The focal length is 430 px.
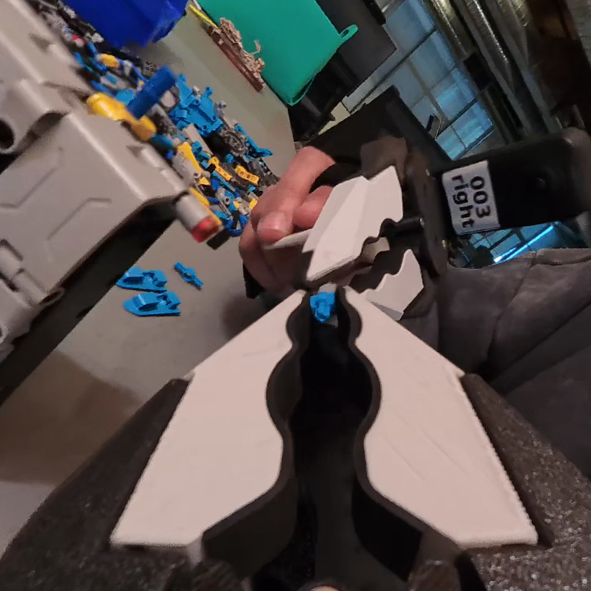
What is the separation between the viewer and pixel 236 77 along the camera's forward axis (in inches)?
42.28

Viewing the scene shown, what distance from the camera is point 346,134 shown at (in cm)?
160.3

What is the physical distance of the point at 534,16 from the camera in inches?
181.08

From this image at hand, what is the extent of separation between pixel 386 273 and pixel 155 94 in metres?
0.109

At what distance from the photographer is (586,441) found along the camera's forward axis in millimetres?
261

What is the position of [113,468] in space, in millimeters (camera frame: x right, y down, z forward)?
(-31, 30, 74)

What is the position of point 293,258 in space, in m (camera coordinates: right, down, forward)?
(0.001, -0.019, 0.254)

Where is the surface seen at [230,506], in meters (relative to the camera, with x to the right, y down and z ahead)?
(-0.010, 0.034, 0.066)

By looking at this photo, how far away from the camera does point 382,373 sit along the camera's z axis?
94 mm

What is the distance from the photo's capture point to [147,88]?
0.124 m

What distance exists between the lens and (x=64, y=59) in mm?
118

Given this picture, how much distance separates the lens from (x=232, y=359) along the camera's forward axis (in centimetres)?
10.0

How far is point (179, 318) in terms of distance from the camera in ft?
0.926
